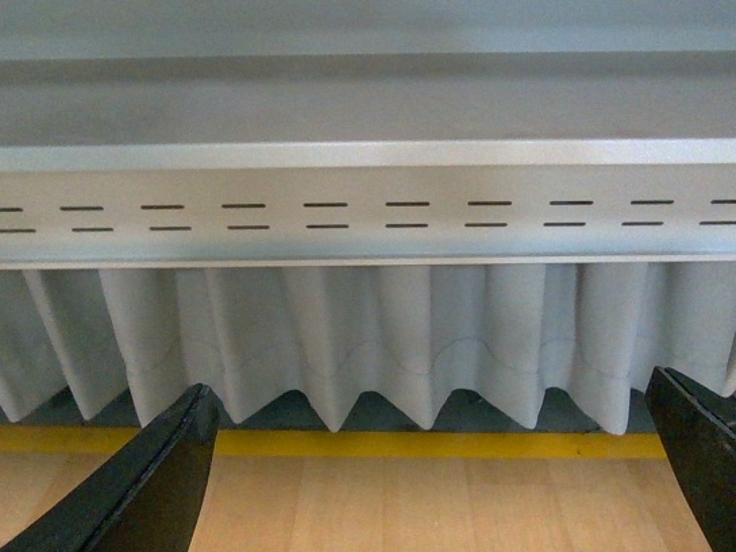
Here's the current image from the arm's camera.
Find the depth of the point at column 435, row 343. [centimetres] 76.2 centimetres
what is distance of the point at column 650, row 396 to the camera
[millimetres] 101 millimetres
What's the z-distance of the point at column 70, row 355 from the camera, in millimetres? 768 millimetres
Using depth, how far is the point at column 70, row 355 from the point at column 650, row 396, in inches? 32.6 inches
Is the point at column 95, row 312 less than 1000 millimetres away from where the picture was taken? yes
